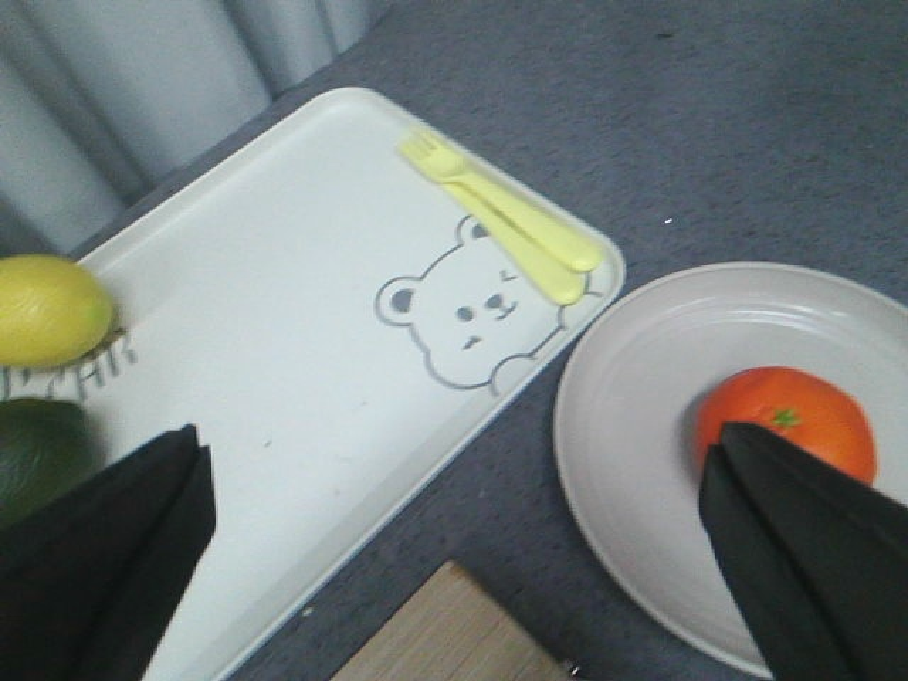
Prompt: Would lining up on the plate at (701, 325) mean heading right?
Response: yep

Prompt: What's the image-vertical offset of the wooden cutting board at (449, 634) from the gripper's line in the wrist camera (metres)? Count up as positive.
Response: -0.157

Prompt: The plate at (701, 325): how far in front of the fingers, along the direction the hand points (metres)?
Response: 0.238

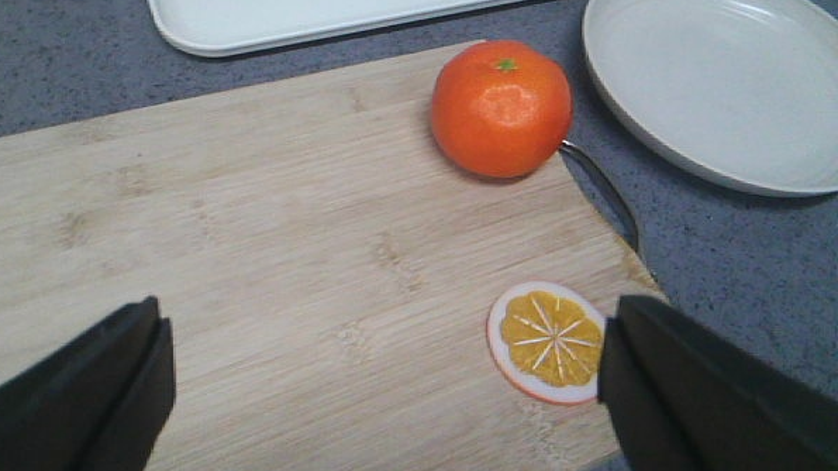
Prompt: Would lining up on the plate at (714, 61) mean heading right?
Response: yep

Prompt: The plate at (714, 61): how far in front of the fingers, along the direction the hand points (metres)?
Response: 0.366

